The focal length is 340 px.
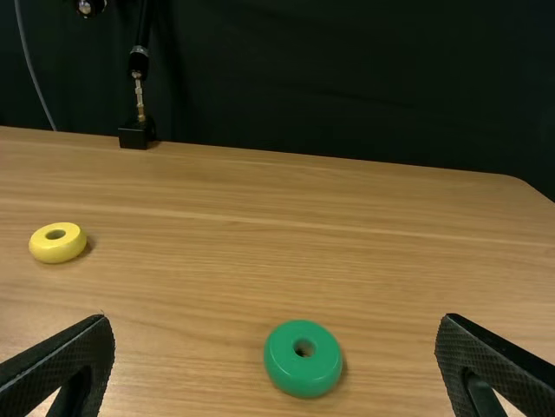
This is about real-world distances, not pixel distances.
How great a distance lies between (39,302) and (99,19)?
53.3 cm

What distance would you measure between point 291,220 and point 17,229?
1.012 ft

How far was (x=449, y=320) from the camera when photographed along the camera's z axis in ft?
0.29

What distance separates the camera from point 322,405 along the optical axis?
0.23 m

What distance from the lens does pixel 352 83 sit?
2.074 ft

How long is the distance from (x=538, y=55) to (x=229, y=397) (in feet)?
2.37

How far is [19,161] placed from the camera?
0.50 meters

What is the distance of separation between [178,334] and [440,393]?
0.20 m

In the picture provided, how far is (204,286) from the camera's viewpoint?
31.6cm

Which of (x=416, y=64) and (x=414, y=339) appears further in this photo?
(x=416, y=64)

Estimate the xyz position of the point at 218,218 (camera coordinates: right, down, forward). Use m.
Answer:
(-0.066, 0.010, 0.414)

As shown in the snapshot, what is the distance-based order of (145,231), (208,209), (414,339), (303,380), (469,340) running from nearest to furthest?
1. (469,340)
2. (303,380)
3. (414,339)
4. (145,231)
5. (208,209)

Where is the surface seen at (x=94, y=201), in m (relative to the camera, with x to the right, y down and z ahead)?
(-0.222, -0.010, 0.420)

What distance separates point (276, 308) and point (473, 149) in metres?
0.58

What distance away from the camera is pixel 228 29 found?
0.61 m

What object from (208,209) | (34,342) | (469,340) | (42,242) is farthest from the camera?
(208,209)

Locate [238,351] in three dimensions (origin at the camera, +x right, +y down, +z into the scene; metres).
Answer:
(-0.026, 0.110, 0.261)

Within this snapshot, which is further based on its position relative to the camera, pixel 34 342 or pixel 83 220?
pixel 83 220

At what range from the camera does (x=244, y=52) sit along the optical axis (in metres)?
0.62

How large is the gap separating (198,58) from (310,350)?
0.58 metres

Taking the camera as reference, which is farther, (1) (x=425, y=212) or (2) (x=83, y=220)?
(1) (x=425, y=212)

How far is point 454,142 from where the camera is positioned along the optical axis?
0.66 metres

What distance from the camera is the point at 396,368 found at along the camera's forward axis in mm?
260
